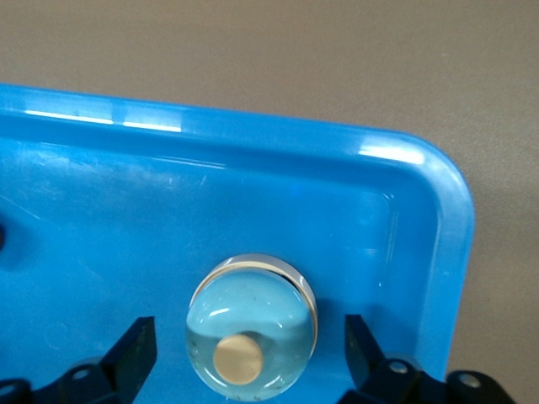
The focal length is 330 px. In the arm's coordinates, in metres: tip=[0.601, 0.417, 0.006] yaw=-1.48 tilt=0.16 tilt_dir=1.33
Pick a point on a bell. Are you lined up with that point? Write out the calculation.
Bell: pixel (252, 311)
Where the gripper would land: (249, 321)
Offset right in the image ≈ 0.007 m
Offset up in the image ≈ 0.017 m
Image right, in the arm's axes = (cos(yaw), sin(yaw)) = (cos(-1.48), sin(-1.48)) = (0.091, -0.996)
Image up, in the arm's axes = (-sin(yaw), cos(yaw)) = (0.996, 0.091)
Move = offset right * image right + offset up * image up = 0.007 * (0.091, -0.996) + 0.017 * (0.996, 0.091) = (0.018, -0.005) m
Goal = tip + move = (0.601, 0.417) + (0.018, -0.005) = (0.619, 0.412) m
Length of the move = sqrt(0.018^2 + (-0.005)^2) = 0.019 m
Lined up (within 0.02 m)? 0.019 < 0.02, so yes
